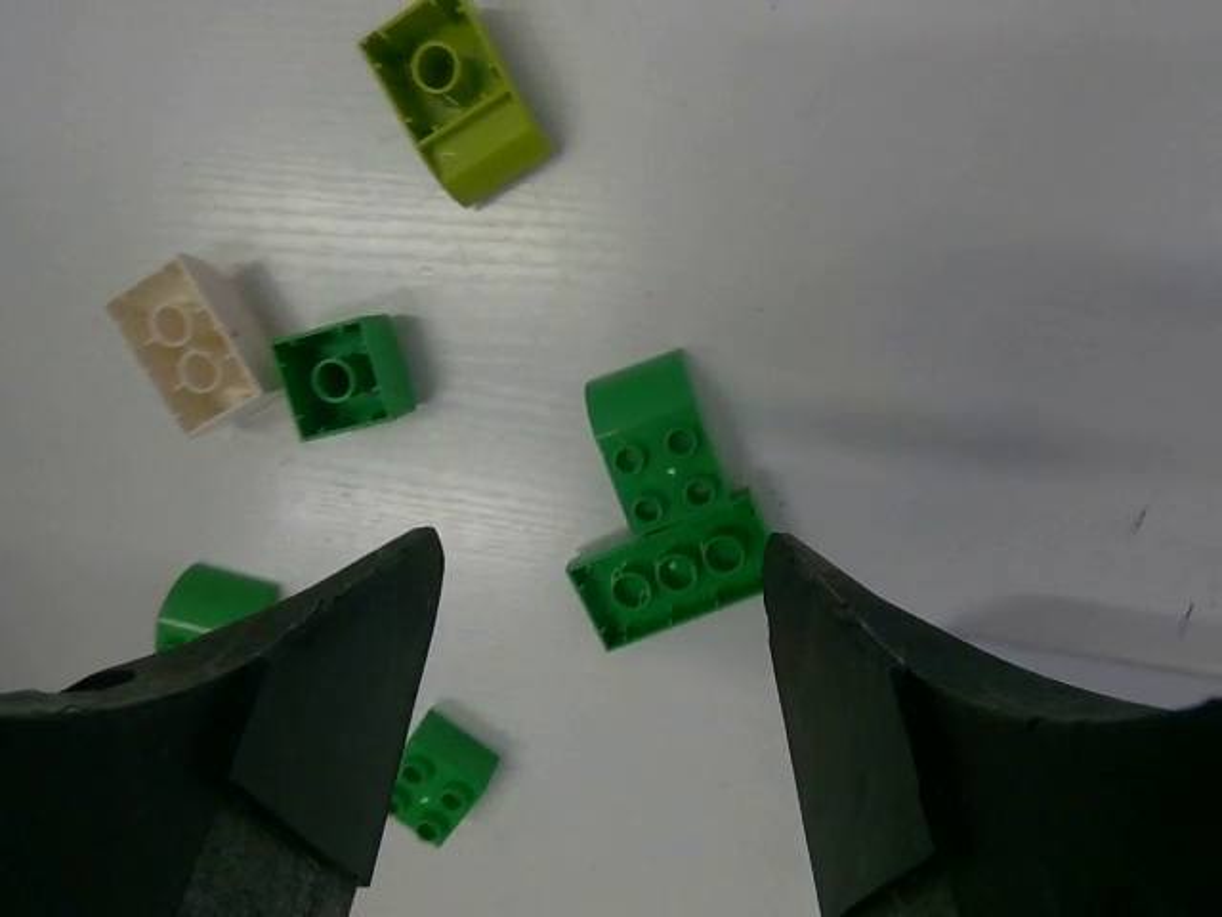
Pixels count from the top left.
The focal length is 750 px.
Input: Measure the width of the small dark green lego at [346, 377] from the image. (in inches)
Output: Approx. 1.4 in.
